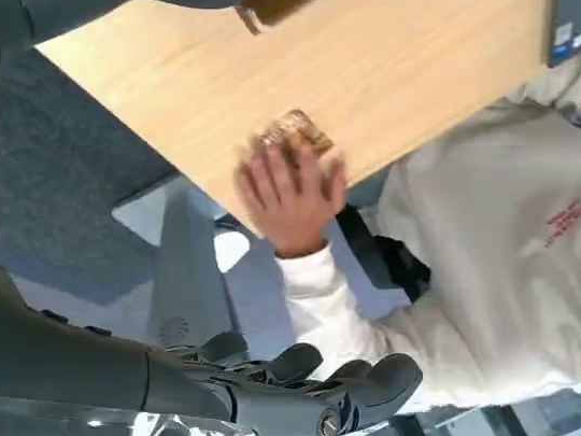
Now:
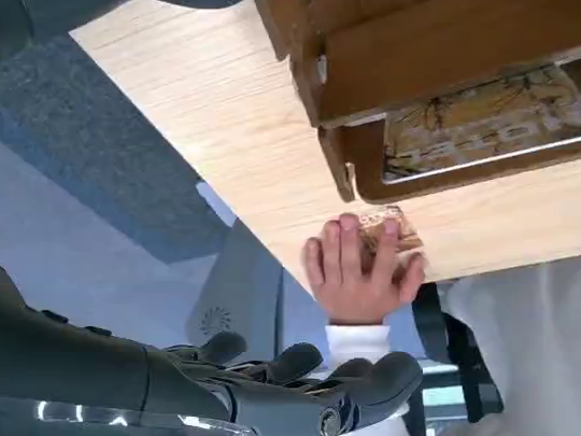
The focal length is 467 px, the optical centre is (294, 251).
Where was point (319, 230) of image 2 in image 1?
[243, 156]
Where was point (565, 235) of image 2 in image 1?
[440, 104]
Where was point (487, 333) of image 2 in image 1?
[415, 233]
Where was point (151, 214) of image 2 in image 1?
[75, 258]
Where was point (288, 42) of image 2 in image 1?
out of view
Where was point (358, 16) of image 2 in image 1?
out of view
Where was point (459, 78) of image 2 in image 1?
out of view
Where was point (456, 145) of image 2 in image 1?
out of view
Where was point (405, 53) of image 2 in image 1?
out of view
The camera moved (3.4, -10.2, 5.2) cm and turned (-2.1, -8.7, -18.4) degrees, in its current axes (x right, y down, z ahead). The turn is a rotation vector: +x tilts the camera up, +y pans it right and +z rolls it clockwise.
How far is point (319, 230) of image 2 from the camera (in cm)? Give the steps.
Same point in image 1: (243, 156)
Lens distortion: small
With the camera's turn undone = (243, 156) rotated by (2.1, 8.7, 18.4) degrees = (348, 138)
Disparity in y = 138 - 230 = -92 px
Pixels from centre = 138 - 251 = -113 px
Depth = (focal length * move down - pixels from centre * move ahead) / disparity = (467 * (-10.2) - (-113) * 5.2) / (-92) = (-4763.4 - (-587.6)) / (-92) = -4175.8 / (-92) = 45.4 cm
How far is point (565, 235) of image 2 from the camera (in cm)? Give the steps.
Same point in image 1: (440, 104)
Lens distortion: small
With the camera's turn undone = (440, 104) rotated by (2.1, 8.7, 18.4) degrees = (570, 144)
Disparity in y = 144 - 235 = -91 px
Pixels from centre = 144 - 251 = -107 px
Depth = (focal length * move down - pixels from centre * move ahead) / disparity = (467 * (-10.2) - (-107) * 5.2) / (-91) = (-4763.4 - (-556.4)) / (-91) = -4207 / (-91) = 46.2 cm
